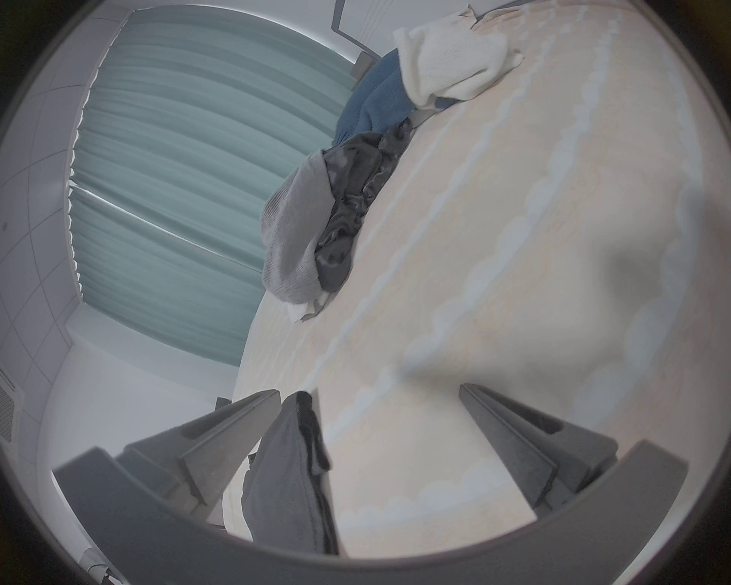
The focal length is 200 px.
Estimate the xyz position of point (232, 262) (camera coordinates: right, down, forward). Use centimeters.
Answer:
(-112.1, -25.8, 147.7)

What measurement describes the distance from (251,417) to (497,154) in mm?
213

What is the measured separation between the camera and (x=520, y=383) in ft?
0.209

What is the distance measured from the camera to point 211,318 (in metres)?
1.753

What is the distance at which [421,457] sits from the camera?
8.3 centimetres

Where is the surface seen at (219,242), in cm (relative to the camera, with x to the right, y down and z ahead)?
(-117.9, -40.6, 134.8)

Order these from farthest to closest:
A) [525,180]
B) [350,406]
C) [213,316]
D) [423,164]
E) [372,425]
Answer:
1. [213,316]
2. [423,164]
3. [350,406]
4. [372,425]
5. [525,180]

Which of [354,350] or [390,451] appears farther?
[354,350]

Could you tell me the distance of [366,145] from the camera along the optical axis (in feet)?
0.765

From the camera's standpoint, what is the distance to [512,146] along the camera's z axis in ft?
0.323

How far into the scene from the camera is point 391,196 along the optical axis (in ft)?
0.743

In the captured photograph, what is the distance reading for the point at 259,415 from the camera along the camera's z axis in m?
0.070

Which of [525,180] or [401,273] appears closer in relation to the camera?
[525,180]

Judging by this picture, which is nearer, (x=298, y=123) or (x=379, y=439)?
(x=379, y=439)

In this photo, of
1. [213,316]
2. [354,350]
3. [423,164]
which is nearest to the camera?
[354,350]

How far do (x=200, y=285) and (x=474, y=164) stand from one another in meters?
2.128

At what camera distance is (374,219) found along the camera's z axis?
0.792 feet

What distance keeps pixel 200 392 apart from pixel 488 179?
2898 mm

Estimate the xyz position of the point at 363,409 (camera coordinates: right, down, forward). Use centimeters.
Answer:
(-0.1, 8.5, 13.2)

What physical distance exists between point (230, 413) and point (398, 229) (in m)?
0.185

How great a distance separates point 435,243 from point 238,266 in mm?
1801

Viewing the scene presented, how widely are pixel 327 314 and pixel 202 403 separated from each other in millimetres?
2876

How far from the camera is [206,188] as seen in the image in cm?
108.0
